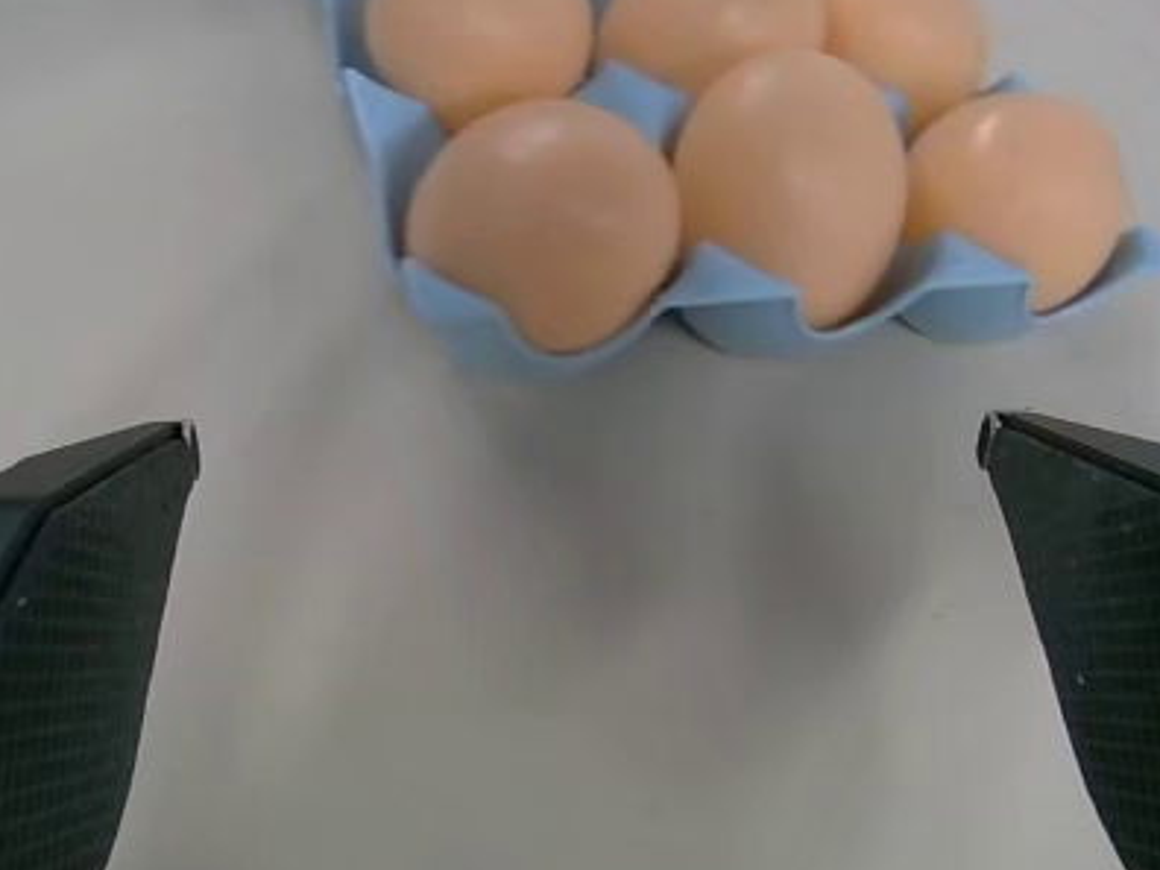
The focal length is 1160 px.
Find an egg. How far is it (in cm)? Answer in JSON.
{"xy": [546, 209], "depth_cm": 16.5}
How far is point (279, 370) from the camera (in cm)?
18.7
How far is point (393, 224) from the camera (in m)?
0.19
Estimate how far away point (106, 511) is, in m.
0.08
